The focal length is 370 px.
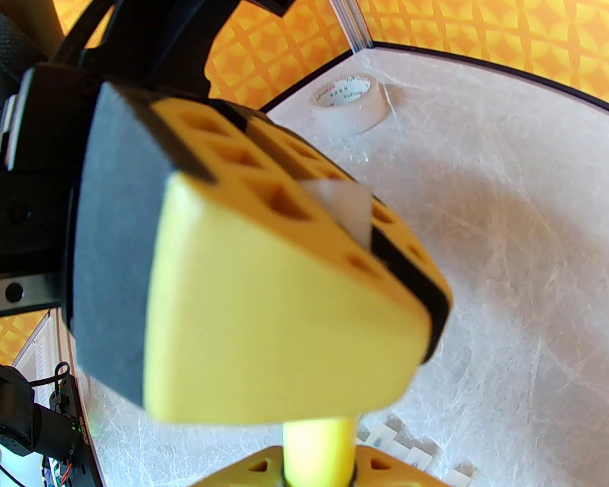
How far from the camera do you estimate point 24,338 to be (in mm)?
516

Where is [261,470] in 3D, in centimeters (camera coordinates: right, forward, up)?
(-1.0, 7.1, -5.2)

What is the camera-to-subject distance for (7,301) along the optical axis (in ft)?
0.223

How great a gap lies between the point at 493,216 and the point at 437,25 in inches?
15.20

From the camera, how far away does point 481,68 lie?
43.7 centimetres

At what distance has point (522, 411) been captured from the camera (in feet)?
0.609

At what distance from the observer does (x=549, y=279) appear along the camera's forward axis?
231mm

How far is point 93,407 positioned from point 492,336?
0.422 meters

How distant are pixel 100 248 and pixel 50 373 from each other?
54.8 centimetres

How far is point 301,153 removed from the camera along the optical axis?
0.273 feet

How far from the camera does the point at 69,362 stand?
0.415 meters

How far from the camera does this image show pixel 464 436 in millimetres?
194

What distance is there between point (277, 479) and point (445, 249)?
258mm

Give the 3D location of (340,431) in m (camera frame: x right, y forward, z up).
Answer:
(0.007, 0.062, -0.035)

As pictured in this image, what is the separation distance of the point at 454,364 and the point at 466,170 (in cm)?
19.5

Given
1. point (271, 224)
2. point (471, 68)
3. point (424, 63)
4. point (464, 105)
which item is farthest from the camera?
point (424, 63)

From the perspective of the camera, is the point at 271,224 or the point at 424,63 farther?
the point at 424,63

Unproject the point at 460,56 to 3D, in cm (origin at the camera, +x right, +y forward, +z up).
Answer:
(24.6, 48.6, 30.5)

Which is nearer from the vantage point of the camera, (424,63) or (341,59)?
(424,63)

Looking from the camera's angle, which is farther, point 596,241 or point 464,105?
point 464,105

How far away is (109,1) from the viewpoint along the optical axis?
0.240ft

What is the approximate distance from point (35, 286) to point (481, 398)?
9.70 inches

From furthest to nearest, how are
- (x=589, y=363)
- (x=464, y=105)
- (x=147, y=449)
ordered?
(x=464, y=105) > (x=147, y=449) > (x=589, y=363)
